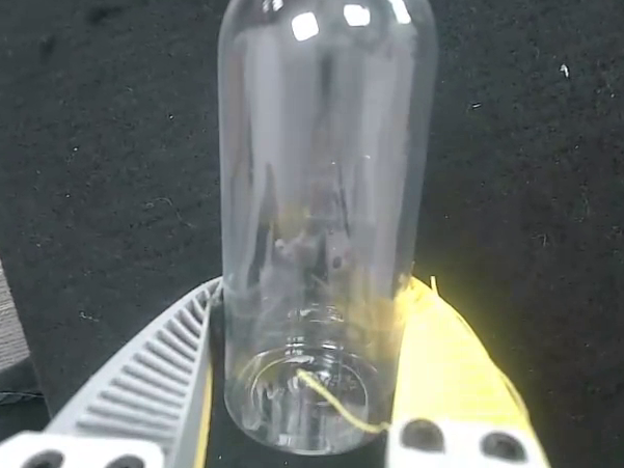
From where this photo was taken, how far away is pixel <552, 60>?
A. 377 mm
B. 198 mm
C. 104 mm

B

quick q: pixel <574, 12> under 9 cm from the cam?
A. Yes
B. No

B

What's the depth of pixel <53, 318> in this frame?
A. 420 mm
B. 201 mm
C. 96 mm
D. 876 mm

B

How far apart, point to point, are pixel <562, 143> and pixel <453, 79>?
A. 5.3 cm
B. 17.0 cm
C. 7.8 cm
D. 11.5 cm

A

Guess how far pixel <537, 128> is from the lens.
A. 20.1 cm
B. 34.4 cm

A

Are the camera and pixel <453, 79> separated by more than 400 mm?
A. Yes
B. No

B

